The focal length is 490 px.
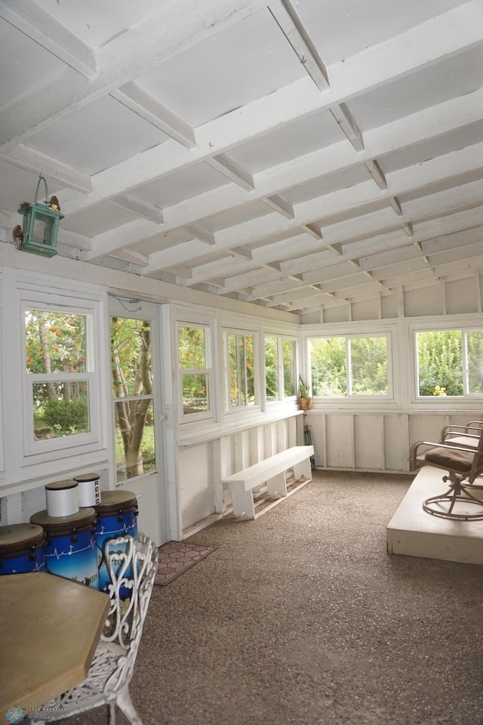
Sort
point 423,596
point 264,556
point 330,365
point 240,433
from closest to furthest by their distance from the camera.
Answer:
point 423,596, point 264,556, point 240,433, point 330,365

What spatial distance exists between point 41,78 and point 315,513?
4.58 metres

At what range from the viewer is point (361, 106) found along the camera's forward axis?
2.46m

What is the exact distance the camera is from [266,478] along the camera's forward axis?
5410 mm

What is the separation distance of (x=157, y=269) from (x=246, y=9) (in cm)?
272

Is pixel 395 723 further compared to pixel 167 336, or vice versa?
pixel 167 336

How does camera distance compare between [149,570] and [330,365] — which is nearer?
[149,570]

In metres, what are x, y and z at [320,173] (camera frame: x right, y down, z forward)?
(0.45, -1.08, 2.82)

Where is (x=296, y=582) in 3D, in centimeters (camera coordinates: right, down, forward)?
(40, 160, 359)

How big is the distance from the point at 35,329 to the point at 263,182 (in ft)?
5.65

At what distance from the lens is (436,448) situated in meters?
5.36

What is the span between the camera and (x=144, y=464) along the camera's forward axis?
430 centimetres

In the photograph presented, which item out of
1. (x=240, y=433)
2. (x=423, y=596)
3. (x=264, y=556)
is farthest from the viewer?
(x=240, y=433)

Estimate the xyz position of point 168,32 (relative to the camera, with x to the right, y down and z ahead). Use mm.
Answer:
(-239, -1080, 1621)

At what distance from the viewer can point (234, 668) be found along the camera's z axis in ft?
8.50

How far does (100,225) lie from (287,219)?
131cm

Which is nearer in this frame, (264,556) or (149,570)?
(149,570)

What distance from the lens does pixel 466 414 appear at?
6.62 metres

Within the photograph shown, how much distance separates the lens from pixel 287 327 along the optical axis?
724 cm

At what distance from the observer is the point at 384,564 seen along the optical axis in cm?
387

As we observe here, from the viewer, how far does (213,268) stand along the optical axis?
470cm

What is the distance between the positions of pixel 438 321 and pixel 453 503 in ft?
10.3

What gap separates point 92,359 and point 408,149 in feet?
8.37
